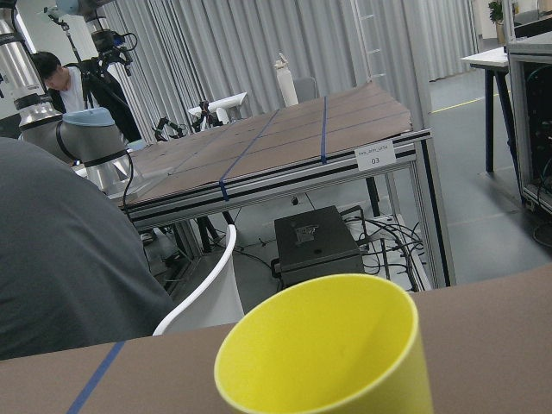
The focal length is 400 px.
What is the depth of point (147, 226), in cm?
99.4
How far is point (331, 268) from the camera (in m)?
1.463
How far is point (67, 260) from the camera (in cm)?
61.3
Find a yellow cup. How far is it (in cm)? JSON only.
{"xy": [328, 359], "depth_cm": 19.8}
